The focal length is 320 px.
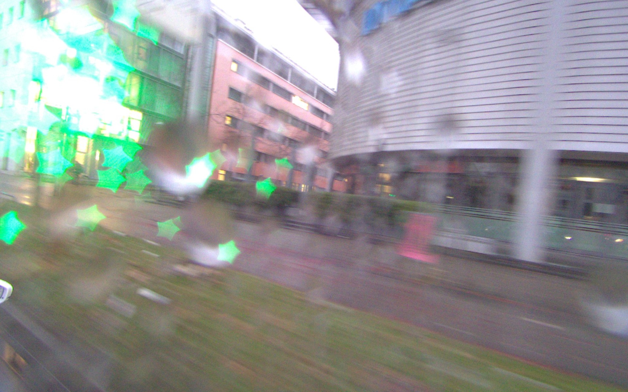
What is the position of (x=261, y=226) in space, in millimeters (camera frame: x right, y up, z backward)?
(-2013, -780, -12080)

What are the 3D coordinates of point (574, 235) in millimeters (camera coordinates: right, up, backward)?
(9303, -1054, -11577)

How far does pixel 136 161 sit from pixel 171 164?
387 cm

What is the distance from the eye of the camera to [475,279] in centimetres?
682

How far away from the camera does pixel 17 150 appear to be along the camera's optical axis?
25.0 meters

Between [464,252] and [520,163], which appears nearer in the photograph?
[464,252]

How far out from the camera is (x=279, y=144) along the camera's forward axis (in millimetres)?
51557

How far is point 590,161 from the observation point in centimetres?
1141

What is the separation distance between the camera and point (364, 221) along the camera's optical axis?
11.7 meters

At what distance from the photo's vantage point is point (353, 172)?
65.7 ft

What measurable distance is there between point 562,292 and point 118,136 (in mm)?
35661

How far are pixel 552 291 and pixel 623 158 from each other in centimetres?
742

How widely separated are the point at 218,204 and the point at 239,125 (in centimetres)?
3057

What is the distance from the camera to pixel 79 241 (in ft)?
19.0

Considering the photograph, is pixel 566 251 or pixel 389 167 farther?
pixel 389 167

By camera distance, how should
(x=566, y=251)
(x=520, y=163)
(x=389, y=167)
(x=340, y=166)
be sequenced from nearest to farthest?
(x=566, y=251) < (x=520, y=163) < (x=389, y=167) < (x=340, y=166)

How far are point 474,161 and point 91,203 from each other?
55.6 feet

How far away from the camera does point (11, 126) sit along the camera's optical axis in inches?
1023

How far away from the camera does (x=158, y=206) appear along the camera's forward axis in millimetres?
16031

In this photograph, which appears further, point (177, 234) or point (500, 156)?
point (500, 156)

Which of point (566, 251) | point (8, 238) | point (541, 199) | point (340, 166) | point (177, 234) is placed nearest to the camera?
point (8, 238)

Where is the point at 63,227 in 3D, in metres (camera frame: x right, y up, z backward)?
(-3.55, -0.31, -4.54)

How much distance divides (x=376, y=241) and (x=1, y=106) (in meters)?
35.3
